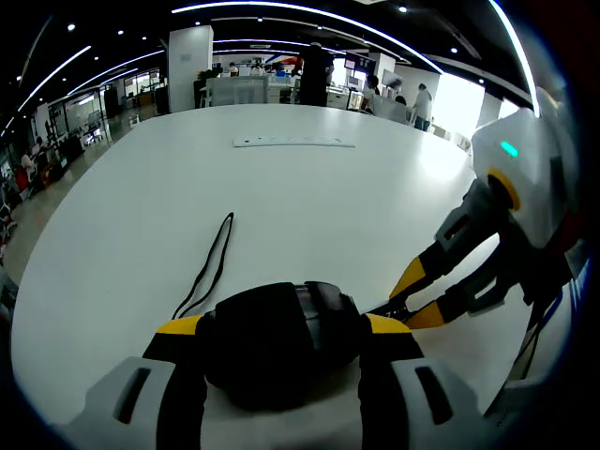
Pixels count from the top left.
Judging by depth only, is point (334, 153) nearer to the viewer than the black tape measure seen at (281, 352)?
no
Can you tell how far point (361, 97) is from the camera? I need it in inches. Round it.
112 in
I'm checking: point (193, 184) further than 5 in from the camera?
yes
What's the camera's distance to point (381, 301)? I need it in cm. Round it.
16 cm
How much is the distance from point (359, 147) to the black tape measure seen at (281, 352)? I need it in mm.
504 mm
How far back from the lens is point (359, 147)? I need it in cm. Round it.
46 cm
